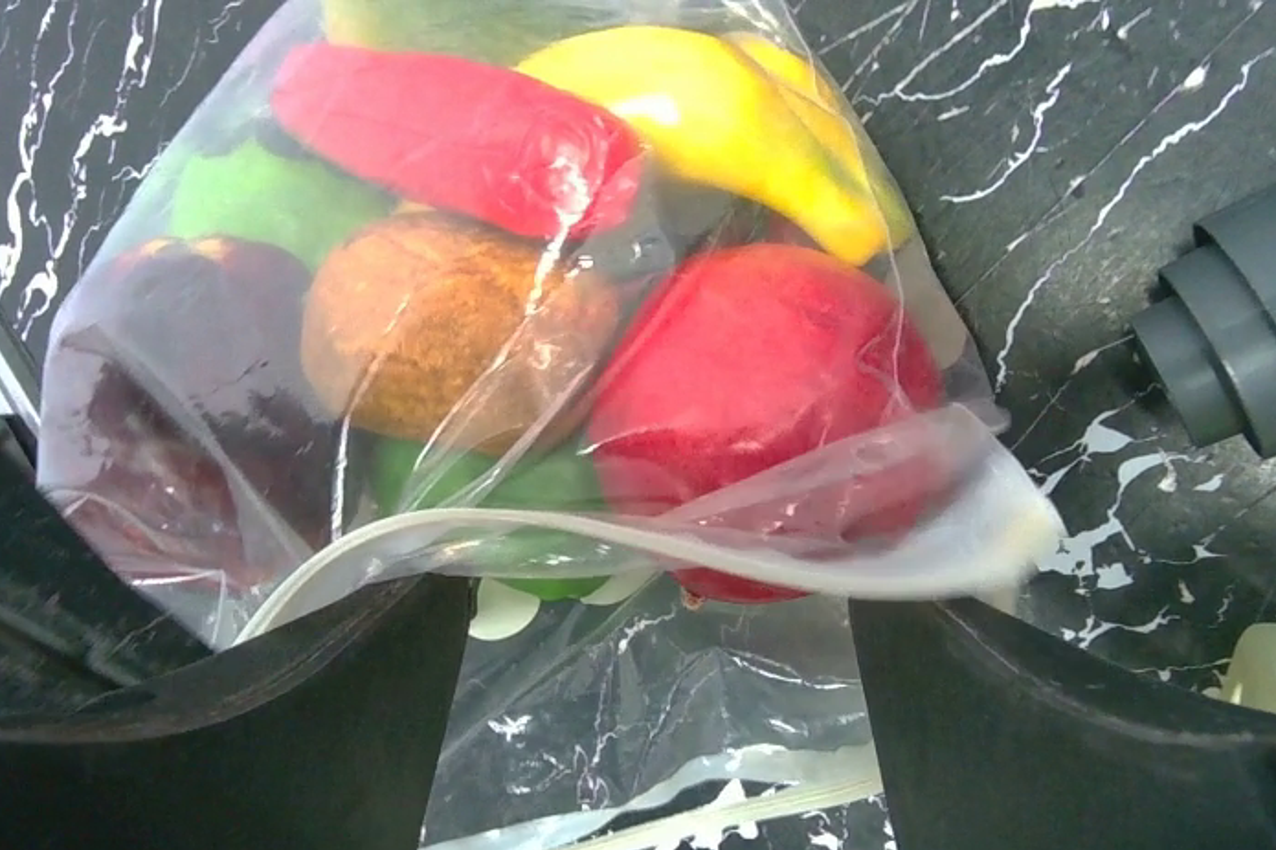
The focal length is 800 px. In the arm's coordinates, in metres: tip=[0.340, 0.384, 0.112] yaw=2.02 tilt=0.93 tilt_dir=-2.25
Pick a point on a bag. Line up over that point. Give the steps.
Bag: pixel (566, 408)
Going straight down, the gripper lands at: (625, 542)
Error right in the picture: about -0.001 m
Error up in the picture: about 0.026 m
Picture right, in the arm's axes = (cos(yaw), sin(yaw)) = (cos(2.02), sin(2.02)) = (-0.434, 0.901)
Picture up, in the arm's axes = (-sin(yaw), cos(yaw)) = (-0.901, -0.434)
Move = error right * picture right + error up * picture up = -0.001 * (-0.434, 0.901) + 0.026 * (-0.901, -0.434) = (-0.023, -0.012) m
New position = tip + move = (0.340, 0.384) + (-0.023, -0.012) = (0.317, 0.372) m
Distance to move = sqrt((-0.023)^2 + (-0.012)^2) = 0.026 m
Lined up already (within 0.02 m)? 0.026 >= 0.02, so no
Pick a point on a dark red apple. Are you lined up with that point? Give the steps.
Dark red apple: pixel (772, 358)
Going straight down, the gripper lands at: (625, 542)
Error right in the picture: about 0.029 m
Error up in the picture: about 0.034 m
Picture right, in the arm's axes = (cos(yaw), sin(yaw)) = (cos(2.02), sin(2.02)) = (-0.434, 0.901)
Picture up, in the arm's axes = (-sin(yaw), cos(yaw)) = (-0.901, -0.434)
Move = error right * picture right + error up * picture up = 0.029 * (-0.434, 0.901) + 0.034 * (-0.901, -0.434) = (-0.043, 0.011) m
New position = tip + move = (0.340, 0.384) + (-0.043, 0.011) = (0.297, 0.395) m
Distance to move = sqrt((-0.043)^2 + 0.011^2) = 0.044 m
Lined up (within 0.02 m)? 0.044 >= 0.02, so no
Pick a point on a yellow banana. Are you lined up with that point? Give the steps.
Yellow banana: pixel (702, 101)
Going straight down, the gripper lands at: (625, 542)
Error right in the picture: about 0.013 m
Error up in the picture: about 0.082 m
Picture right, in the arm's axes = (cos(yaw), sin(yaw)) = (cos(2.02), sin(2.02)) = (-0.434, 0.901)
Picture up, in the arm's axes = (-sin(yaw), cos(yaw)) = (-0.901, -0.434)
Move = error right * picture right + error up * picture up = 0.013 * (-0.434, 0.901) + 0.082 * (-0.901, -0.434) = (-0.080, -0.024) m
New position = tip + move = (0.340, 0.384) + (-0.080, -0.024) = (0.260, 0.360) m
Distance to move = sqrt((-0.080)^2 + (-0.024)^2) = 0.084 m
Lined up (within 0.02 m)? 0.084 >= 0.02, so no
